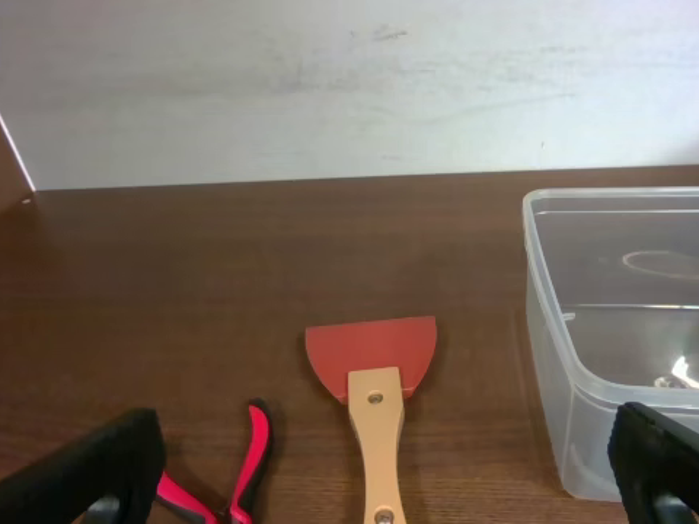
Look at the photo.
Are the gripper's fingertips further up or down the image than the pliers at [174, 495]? The gripper's fingertips are further up in the image.
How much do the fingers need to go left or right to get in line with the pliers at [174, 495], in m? 0.116 m to the left, roughly.
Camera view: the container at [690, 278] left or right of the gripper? From what I can see, right.
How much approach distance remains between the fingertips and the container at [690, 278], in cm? Roughly 23.2 cm ahead of the tips.
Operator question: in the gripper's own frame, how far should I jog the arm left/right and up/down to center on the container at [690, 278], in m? It's 0.220 m to the right and 0.089 m down.
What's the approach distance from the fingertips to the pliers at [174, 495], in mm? Close to 101 mm.
